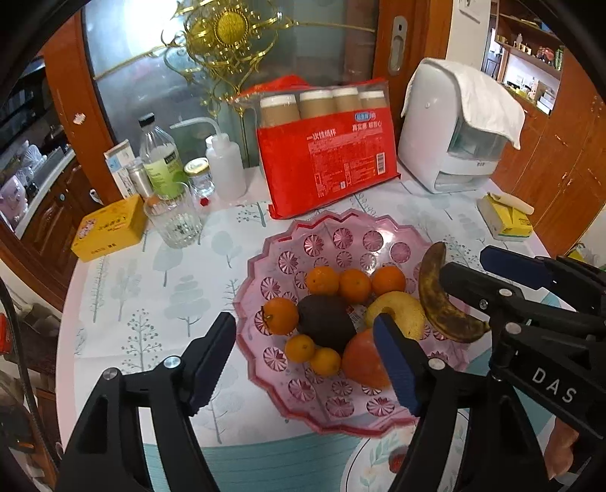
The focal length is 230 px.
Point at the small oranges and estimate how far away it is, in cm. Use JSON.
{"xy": [353, 285], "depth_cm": 28.2}
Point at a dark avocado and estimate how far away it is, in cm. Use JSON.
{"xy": [324, 327], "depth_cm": 23.5}
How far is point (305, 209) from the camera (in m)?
0.38
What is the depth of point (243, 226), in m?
0.39
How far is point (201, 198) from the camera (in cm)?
43.2
